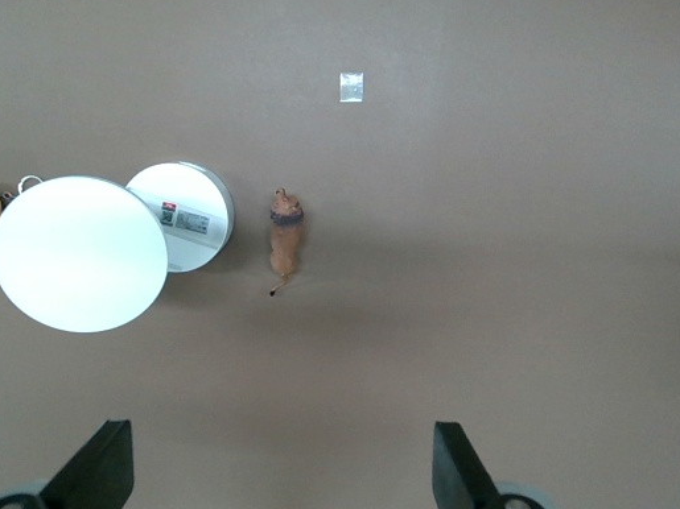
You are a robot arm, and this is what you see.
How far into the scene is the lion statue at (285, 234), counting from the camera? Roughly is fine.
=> approximately 0.51 m
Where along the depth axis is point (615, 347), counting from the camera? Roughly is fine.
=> approximately 0.61 m
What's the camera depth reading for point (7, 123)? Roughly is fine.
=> approximately 0.53 m
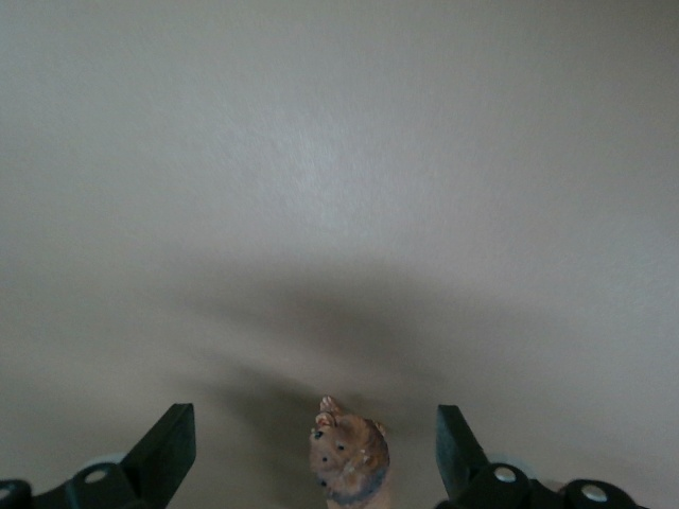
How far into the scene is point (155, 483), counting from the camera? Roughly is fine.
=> approximately 0.12 m
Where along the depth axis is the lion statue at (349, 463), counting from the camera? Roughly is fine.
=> approximately 0.17 m
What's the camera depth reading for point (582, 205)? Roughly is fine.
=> approximately 0.22 m
